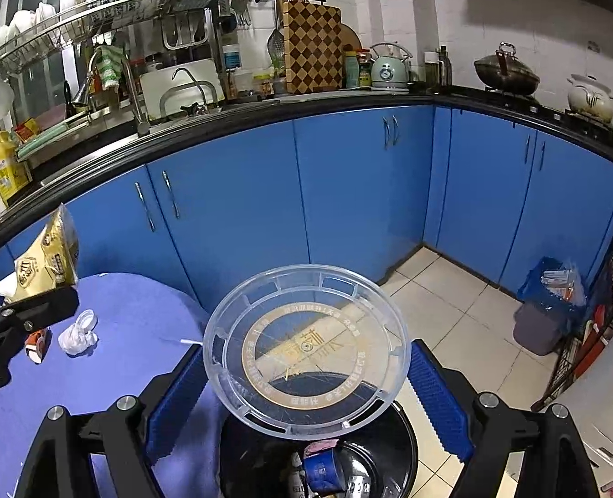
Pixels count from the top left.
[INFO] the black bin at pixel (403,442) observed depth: 0.246 meters.
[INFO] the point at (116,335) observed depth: 0.301 meters.
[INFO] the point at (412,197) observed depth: 1.121 meters.
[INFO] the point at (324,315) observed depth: 0.127 meters.
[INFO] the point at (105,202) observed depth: 0.453 meters.
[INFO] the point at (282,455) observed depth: 0.384 meters.
